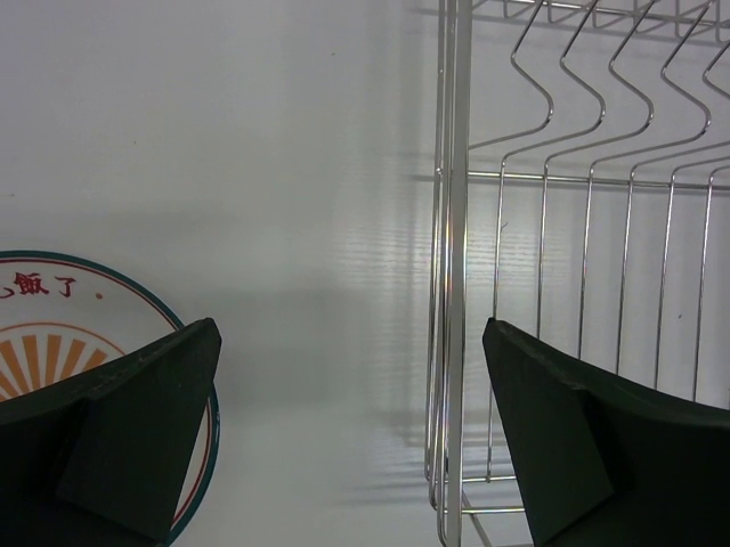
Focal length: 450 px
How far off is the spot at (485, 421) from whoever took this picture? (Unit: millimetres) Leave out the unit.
304
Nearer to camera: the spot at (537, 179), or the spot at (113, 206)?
spot at (113, 206)
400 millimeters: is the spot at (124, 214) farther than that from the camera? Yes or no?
No
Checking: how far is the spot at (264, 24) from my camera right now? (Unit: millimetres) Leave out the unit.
269
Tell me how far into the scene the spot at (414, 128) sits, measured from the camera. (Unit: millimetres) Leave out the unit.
287
